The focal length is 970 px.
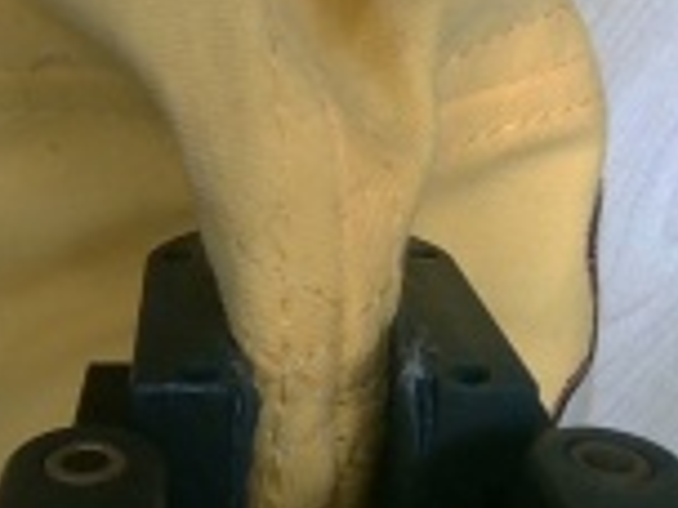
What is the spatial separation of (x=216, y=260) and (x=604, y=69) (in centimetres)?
21.4

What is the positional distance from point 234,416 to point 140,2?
40mm

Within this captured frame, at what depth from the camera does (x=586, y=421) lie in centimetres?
28.0

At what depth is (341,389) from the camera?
0.087 metres

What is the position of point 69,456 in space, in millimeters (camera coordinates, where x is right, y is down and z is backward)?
(-21, 16, -74)

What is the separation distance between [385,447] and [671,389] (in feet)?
0.699

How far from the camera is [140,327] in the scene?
8.8 cm

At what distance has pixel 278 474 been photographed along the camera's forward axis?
86mm

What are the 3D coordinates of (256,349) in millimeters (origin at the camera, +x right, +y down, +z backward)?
(-8, 8, -85)

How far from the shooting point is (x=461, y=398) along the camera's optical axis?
3.17 inches

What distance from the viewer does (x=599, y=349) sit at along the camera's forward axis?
28.0cm

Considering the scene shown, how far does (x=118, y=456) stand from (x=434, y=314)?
0.034m

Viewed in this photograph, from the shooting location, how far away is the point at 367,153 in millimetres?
91

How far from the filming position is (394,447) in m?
0.085

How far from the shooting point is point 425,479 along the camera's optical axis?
8.1cm

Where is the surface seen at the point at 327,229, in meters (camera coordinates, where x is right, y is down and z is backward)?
(-0.001, -0.002, -0.086)

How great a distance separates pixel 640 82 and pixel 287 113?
21.3 centimetres
